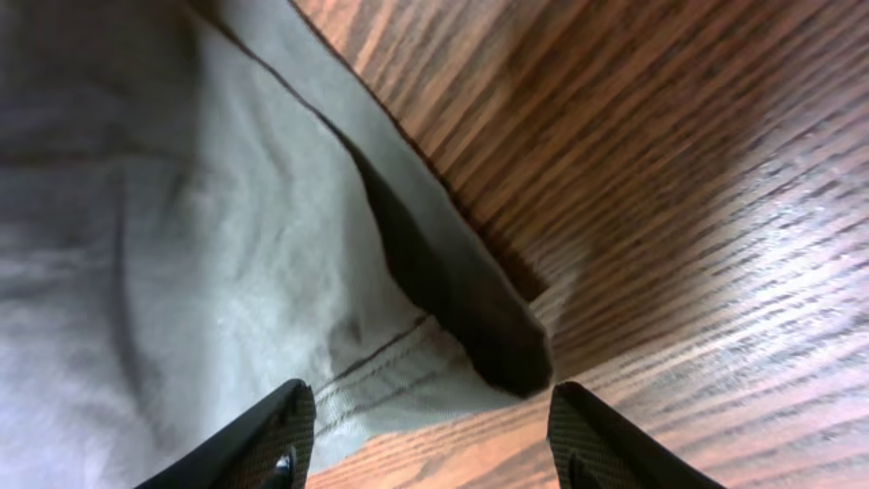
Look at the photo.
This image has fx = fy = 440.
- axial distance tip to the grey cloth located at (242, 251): 28 mm.
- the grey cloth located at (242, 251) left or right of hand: Left.
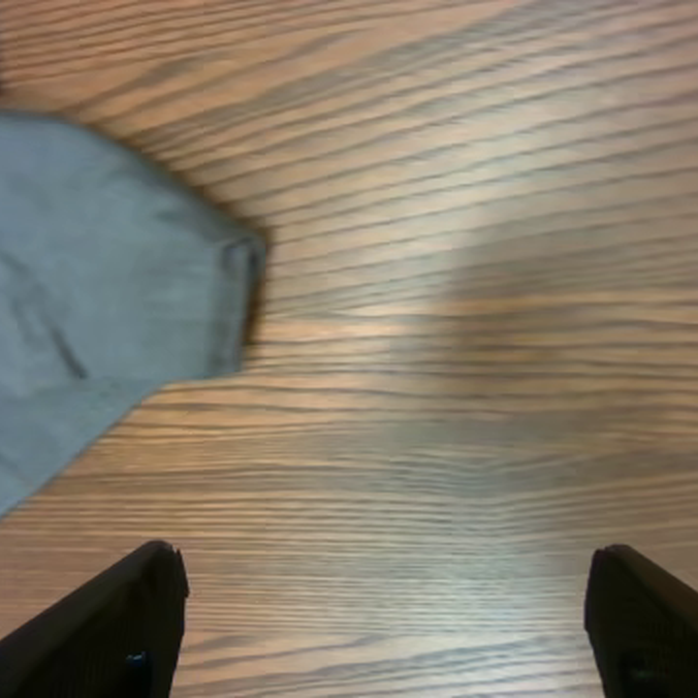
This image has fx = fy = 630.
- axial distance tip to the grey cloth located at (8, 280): 225 mm.
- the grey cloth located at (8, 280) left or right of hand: Left.
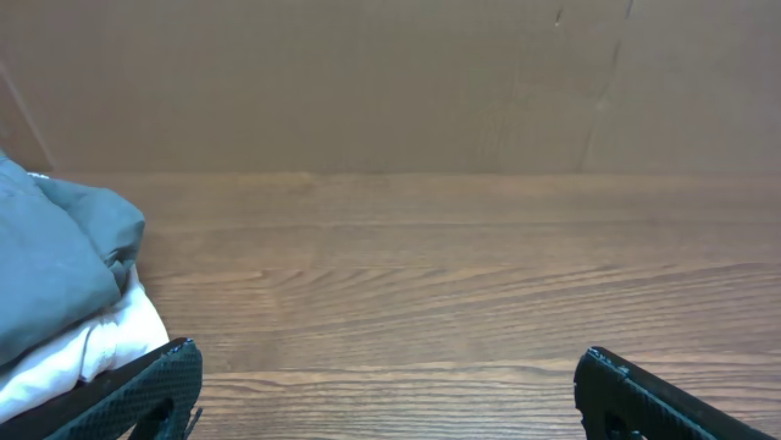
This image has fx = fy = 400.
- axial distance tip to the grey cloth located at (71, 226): 185 mm.
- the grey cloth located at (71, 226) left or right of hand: Left.
